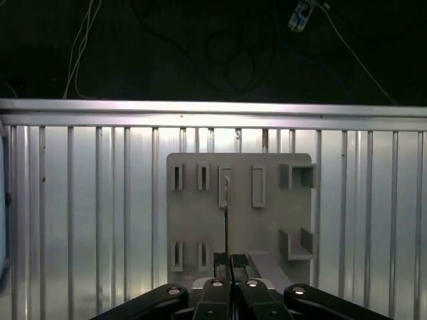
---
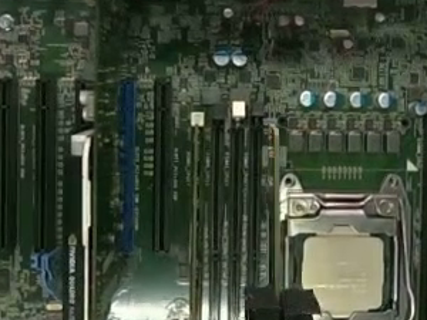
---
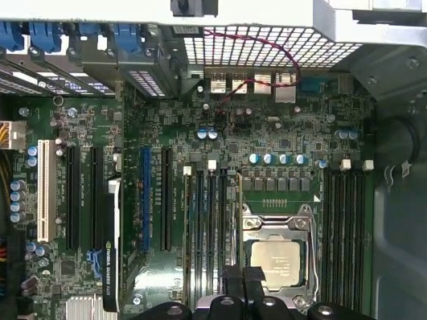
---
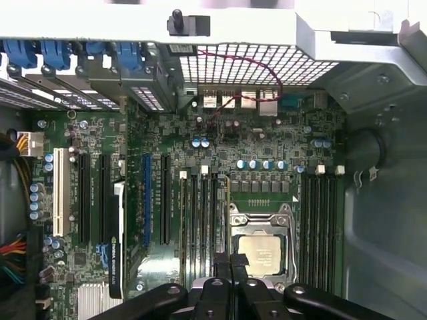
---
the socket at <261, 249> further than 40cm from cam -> No.
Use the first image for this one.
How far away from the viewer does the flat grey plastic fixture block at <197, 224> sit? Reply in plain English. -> The distance between the lens and the flat grey plastic fixture block at <197, 224> is 37.4cm.
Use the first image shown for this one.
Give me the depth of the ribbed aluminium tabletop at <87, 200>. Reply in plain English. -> By my estimate, the ribbed aluminium tabletop at <87, 200> is 37.5cm from the camera.
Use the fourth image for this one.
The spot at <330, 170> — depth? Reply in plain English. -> Seen from the camera, the spot at <330, 170> lies at a depth of 26.0cm.
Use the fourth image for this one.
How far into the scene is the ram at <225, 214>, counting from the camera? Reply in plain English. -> The ram at <225, 214> is at a depth of 27.2cm.
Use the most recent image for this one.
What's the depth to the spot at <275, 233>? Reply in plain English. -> The range from the camera to the spot at <275, 233> is 26.8cm.
